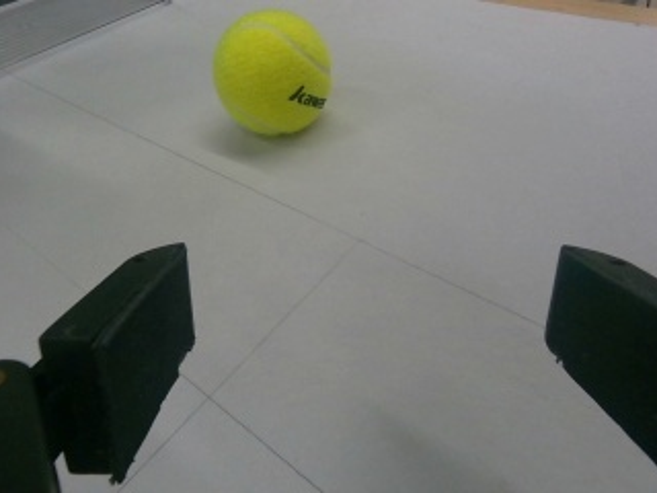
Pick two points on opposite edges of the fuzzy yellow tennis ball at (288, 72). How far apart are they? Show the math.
Physical size ≈ 6.1 cm
Edges: (214, 72), (329, 72)
Size in pixels = 329 - 214 = 115 px
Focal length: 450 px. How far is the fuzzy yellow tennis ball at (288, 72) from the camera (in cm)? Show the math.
Depth = focal length · physical size / size in pixels = 450 · 6.1 / 115 = 23.9 cm
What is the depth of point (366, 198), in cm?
22.3
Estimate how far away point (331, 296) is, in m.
0.183
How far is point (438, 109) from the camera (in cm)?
27.6
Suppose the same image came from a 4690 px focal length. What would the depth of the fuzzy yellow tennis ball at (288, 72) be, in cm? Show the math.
Depth = focal length · physical size / size in pixels = 4690 · 6.1 / 115 = 248.8 cm
